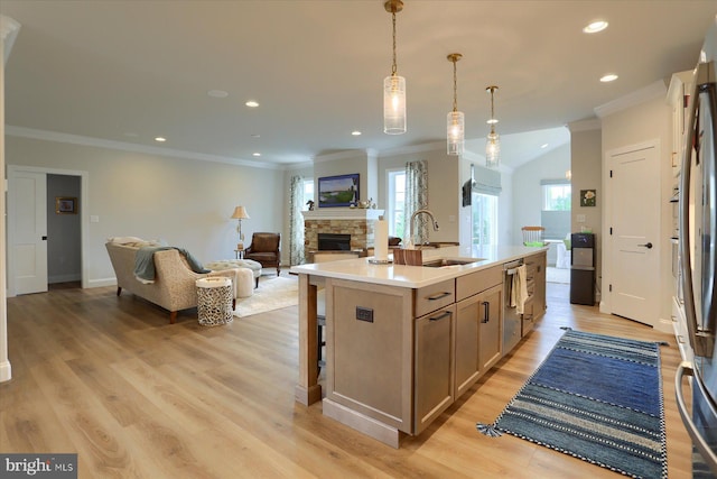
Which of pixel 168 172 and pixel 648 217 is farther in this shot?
pixel 168 172

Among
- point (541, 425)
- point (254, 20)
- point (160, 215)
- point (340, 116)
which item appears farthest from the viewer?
point (160, 215)

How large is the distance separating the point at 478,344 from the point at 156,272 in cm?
360

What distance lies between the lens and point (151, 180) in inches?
287

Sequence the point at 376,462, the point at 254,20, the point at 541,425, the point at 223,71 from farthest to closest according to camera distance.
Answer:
the point at 223,71, the point at 254,20, the point at 541,425, the point at 376,462

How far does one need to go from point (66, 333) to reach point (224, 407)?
2.64 m

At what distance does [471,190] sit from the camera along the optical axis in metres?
7.24

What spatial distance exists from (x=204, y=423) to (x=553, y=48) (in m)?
3.78

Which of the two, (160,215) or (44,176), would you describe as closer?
(44,176)

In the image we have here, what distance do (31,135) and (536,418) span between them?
772 centimetres

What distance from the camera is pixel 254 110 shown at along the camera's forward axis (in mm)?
4898

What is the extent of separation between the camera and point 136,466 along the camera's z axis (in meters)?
1.77

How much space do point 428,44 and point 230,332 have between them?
3.33 metres

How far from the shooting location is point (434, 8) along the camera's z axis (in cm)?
251

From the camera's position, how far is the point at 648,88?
402 centimetres

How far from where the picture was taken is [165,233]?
7500 mm

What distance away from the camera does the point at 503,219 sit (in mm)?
9766

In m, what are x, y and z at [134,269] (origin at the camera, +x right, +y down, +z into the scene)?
(-2.74, 0.37, 4.57)

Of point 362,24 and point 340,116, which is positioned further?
point 340,116

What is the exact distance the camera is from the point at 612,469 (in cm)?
176

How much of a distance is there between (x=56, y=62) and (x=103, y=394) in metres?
2.96

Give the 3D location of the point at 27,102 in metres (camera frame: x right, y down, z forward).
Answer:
(-4.03, -1.66, 4.53)

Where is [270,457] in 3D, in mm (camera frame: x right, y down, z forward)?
(-436, 1077, 1843)
